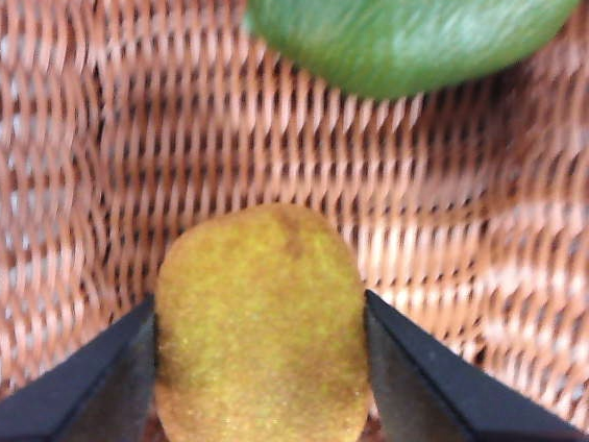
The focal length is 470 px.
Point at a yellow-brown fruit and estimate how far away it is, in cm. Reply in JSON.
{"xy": [261, 322], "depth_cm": 10.3}
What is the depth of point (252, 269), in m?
0.105
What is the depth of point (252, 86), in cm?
15.7
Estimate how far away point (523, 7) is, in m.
0.104
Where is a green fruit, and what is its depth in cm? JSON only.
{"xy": [412, 9], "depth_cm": 10.4}
